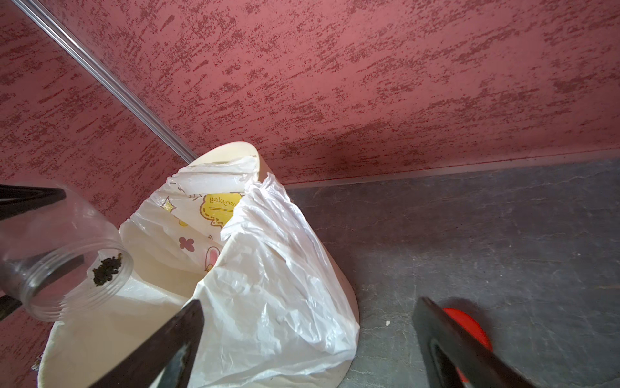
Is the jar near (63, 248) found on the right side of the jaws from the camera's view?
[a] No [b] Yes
a
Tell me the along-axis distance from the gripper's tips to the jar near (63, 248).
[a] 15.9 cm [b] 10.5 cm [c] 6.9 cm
c
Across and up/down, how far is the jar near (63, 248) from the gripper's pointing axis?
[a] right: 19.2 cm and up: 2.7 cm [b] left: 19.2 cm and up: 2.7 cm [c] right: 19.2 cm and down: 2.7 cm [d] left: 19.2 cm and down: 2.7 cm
d
